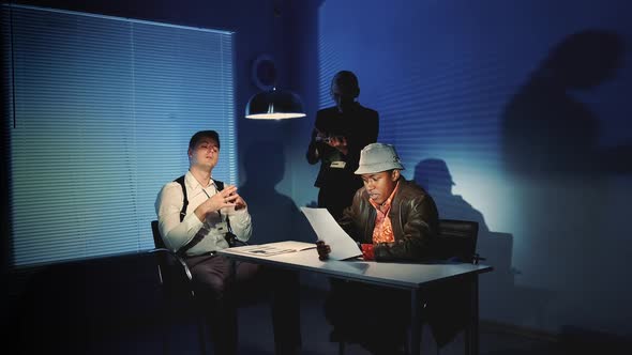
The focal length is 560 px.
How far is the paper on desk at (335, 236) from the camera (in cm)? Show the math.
Edges: (300, 207), (362, 254)
Real span ≈ 38.1 cm
Apparent span = √((362 − 300)² + (254 − 207)²) = 78 px
Depth = focal length × real span ÷ apparent span = 560 × 38.1 ÷ 78 = 273.5 cm
